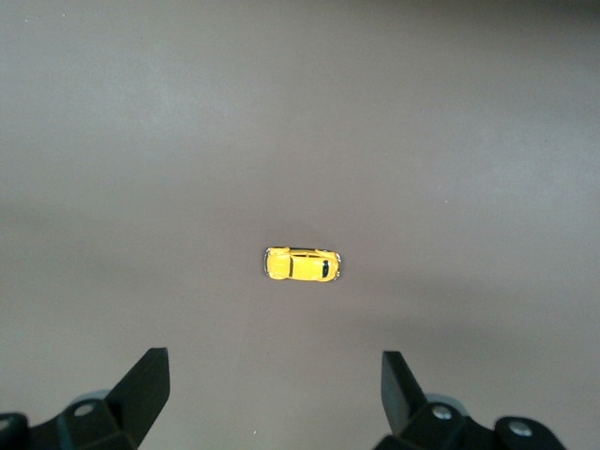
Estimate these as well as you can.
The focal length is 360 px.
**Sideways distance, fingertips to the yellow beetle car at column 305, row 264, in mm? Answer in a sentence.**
The arm's lateral step to align the jaws with the yellow beetle car at column 305, row 264 is 18 millimetres right.

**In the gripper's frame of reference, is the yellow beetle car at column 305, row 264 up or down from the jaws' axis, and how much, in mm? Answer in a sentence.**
For the arm to point straight at the yellow beetle car at column 305, row 264, its up/down shift in the gripper's own frame is 37 millimetres down.

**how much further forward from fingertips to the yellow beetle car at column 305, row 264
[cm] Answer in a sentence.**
Along where the gripper points, the separation between its tips and the yellow beetle car at column 305, row 264 is 35.5 centimetres.

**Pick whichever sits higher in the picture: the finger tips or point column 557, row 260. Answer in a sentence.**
Point column 557, row 260 is higher in the picture.

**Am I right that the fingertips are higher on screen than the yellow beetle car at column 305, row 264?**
No.

